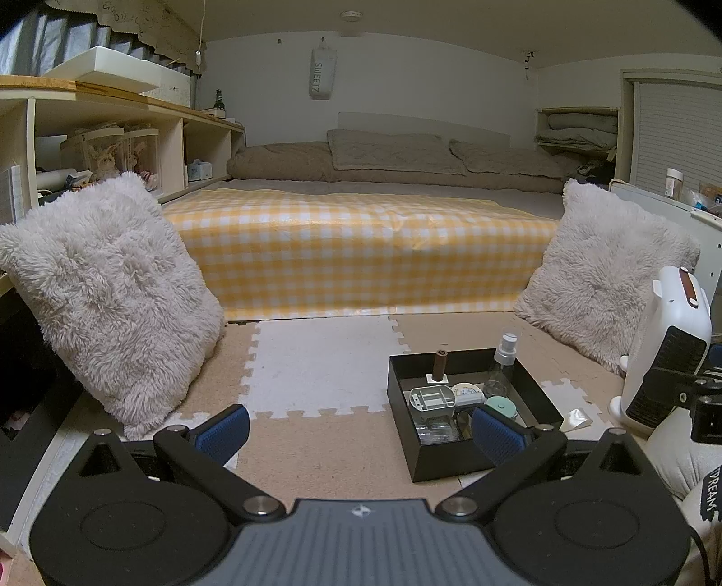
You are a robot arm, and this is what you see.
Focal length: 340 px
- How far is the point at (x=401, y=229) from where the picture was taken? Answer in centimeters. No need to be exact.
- 65cm
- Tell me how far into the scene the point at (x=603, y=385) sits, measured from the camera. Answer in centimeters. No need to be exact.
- 52cm
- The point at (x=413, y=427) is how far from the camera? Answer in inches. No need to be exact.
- 15in
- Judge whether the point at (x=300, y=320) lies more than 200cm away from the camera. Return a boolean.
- false
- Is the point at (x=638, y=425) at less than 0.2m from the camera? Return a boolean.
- false
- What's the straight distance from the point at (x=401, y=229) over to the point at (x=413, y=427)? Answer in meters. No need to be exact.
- 0.42m
